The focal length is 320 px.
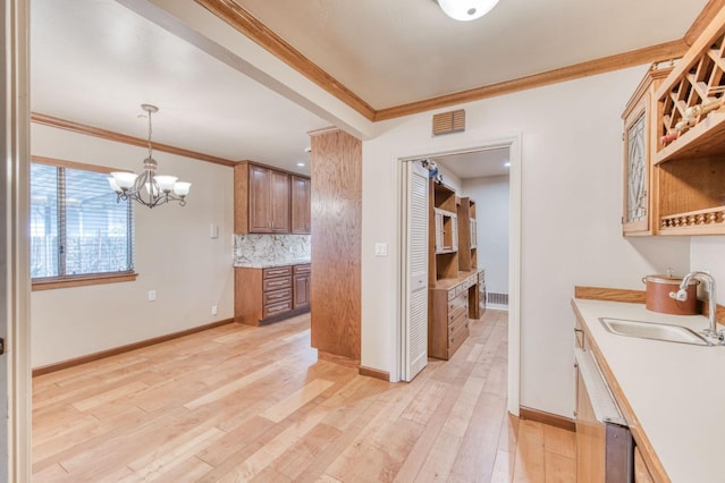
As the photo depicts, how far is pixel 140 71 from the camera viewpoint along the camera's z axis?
2.16m

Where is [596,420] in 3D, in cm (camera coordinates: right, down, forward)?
(69, 53, 95)

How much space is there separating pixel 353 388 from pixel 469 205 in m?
3.32

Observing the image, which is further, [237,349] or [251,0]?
[237,349]

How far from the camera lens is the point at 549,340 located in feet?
7.09

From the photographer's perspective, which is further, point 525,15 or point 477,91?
point 477,91

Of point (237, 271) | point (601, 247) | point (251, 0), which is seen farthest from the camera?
point (237, 271)

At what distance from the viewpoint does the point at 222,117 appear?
9.77 feet

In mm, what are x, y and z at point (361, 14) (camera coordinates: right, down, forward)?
(-5, -1125, 1590)

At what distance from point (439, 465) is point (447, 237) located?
280cm

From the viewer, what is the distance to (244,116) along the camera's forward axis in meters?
2.95

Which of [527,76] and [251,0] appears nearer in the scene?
[251,0]

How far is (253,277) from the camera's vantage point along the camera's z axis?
4671mm

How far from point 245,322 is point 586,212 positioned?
14.4 ft

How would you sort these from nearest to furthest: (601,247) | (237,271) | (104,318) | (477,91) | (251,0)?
(251,0) < (601,247) < (477,91) < (104,318) < (237,271)

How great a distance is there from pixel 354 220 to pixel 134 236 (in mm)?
2601

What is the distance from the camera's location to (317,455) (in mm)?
1888

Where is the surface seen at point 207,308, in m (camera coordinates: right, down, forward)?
(-2.16, 0.94, 4.46)

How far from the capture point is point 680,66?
122 cm

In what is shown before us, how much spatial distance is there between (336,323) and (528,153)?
2.25 metres

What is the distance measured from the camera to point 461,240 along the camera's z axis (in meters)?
4.96

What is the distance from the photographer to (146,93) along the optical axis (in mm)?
2486

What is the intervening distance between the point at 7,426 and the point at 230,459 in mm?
1160
